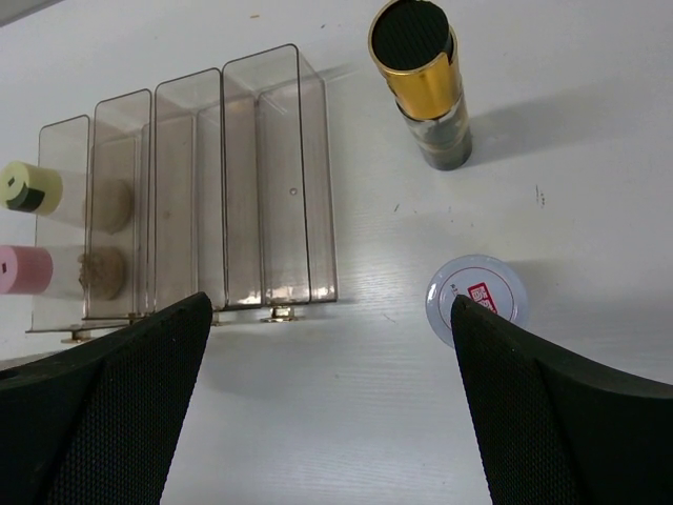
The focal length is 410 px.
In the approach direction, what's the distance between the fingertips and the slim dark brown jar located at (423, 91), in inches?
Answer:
4.8in.
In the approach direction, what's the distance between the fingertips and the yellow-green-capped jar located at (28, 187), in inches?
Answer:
8.0in.
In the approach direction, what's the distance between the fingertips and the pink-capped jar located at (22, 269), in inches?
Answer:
5.6in.
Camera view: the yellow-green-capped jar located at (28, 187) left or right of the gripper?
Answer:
Left.
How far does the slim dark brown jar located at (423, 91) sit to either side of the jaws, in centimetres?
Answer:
Right by 4.6cm.
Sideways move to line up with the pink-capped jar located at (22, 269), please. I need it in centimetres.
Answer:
Left by 29.1cm.
